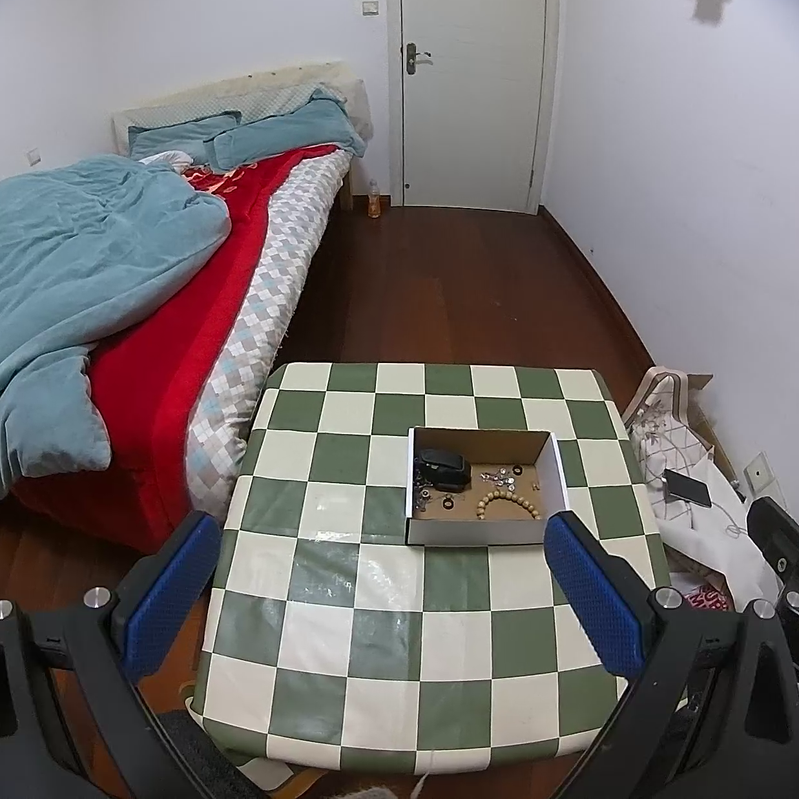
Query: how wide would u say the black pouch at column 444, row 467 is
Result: 2.6 in or so.
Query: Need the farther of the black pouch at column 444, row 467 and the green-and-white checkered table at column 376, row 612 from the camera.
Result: The black pouch, by depth.
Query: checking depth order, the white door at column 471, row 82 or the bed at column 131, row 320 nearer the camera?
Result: the bed
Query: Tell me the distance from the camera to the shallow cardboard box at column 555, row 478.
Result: Its depth is about 16.5 in.
